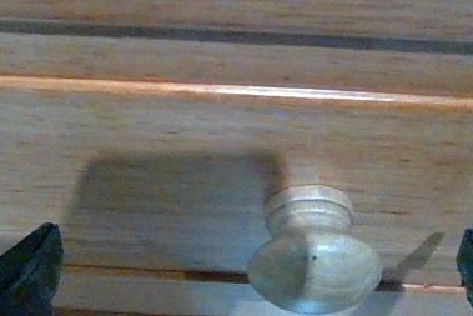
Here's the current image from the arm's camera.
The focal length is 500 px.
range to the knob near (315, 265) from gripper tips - 1.7 centimeters
